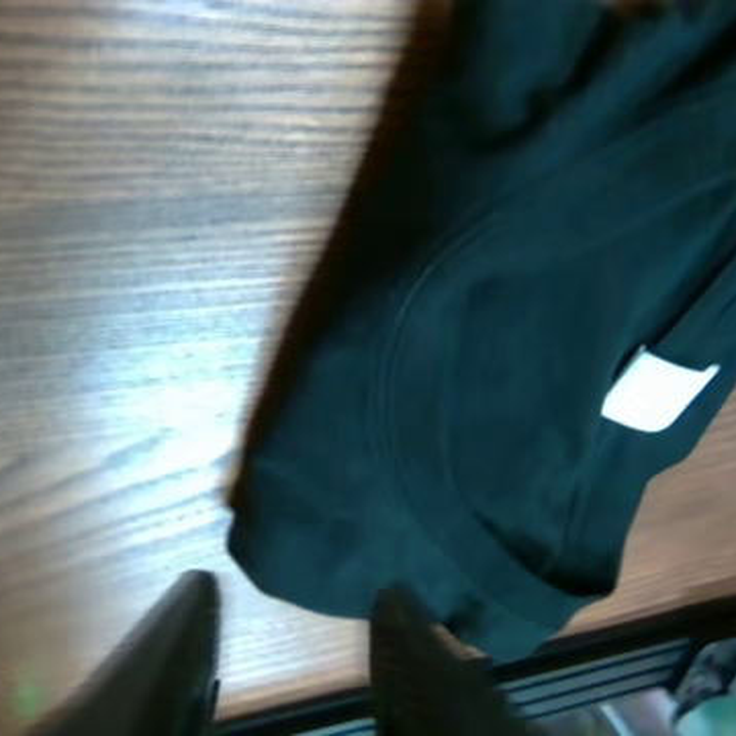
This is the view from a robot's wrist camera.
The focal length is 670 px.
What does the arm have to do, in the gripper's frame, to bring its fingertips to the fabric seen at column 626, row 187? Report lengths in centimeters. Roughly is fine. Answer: right 9 cm / up 4 cm / forward 11 cm
